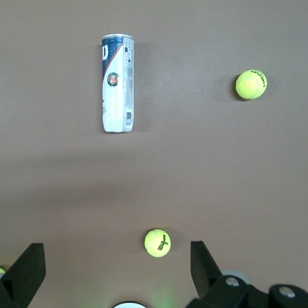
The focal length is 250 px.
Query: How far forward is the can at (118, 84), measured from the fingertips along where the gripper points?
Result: 40.4 cm
